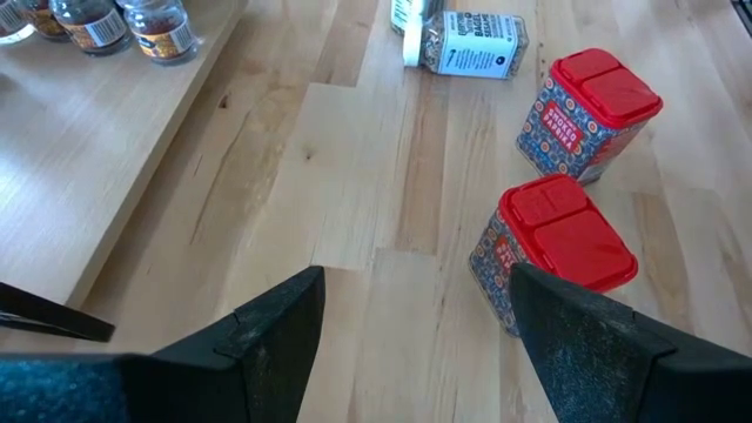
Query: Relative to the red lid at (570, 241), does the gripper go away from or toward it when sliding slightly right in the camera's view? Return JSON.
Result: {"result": "toward"}
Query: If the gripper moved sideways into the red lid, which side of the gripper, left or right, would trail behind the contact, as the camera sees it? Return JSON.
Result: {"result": "left"}
